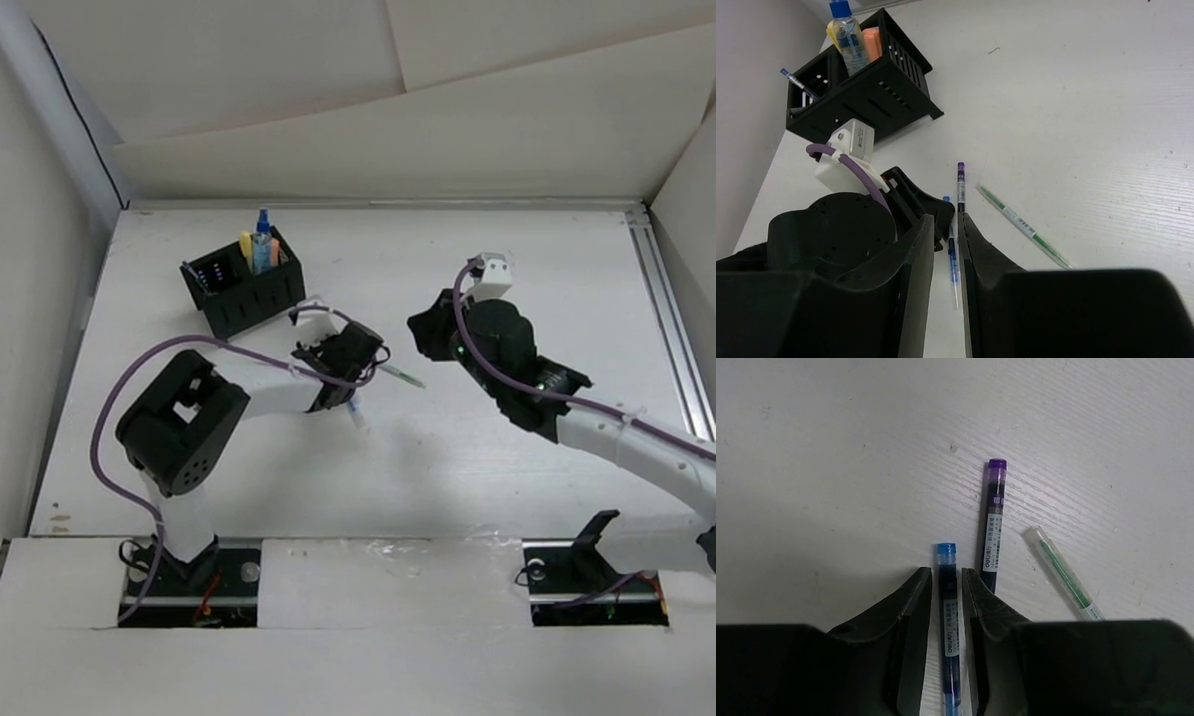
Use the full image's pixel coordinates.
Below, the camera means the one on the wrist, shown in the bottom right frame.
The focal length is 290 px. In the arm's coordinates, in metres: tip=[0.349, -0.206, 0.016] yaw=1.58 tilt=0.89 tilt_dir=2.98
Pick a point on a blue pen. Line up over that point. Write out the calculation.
Blue pen: at (947, 607)
Where the gripper would land: (945, 572)
Gap right in the picture ~ 0.000 m
Gap up in the picture ~ -0.018 m
Picture right, in the arm's axes = (cos(yaw), sin(yaw)) = (cos(1.58), sin(1.58)) = (-0.009, 1.000)
Picture up, in the arm's axes = (-sin(yaw), cos(yaw)) = (-1.000, -0.009)
Move = gap right * picture right + gap up * picture up = 0.000 * (-0.009, 1.000) + (-0.018) * (-1.000, -0.009) = (0.018, 0.000) m
Target = tip + move = (0.349, -0.206) + (0.018, 0.000) = (0.367, -0.206) m
Length of the move = sqrt(0.018**2 + 0.000**2) = 0.018 m
Lined up already (within 0.02 m)? 0.018 < 0.02, so yes
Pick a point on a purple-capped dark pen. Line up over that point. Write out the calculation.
Purple-capped dark pen: at (993, 526)
Where the gripper would land: (945, 572)
Gap right in the picture ~ 0.024 m
Gap up in the picture ~ 0.023 m
Picture right, in the arm's axes = (cos(yaw), sin(yaw)) = (cos(1.58), sin(1.58)) = (-0.009, 1.000)
Picture up, in the arm's axes = (-sin(yaw), cos(yaw)) = (-1.000, -0.009)
Move = gap right * picture right + gap up * picture up = 0.024 * (-0.009, 1.000) + 0.023 * (-1.000, -0.009) = (-0.023, 0.024) m
Target = tip + move = (0.349, -0.206) + (-0.023, 0.024) = (0.326, -0.182) m
Length of the move = sqrt((-0.023)**2 + 0.024**2) = 0.033 m
Lined up already (within 0.02 m)? 0.033 >= 0.02, so no
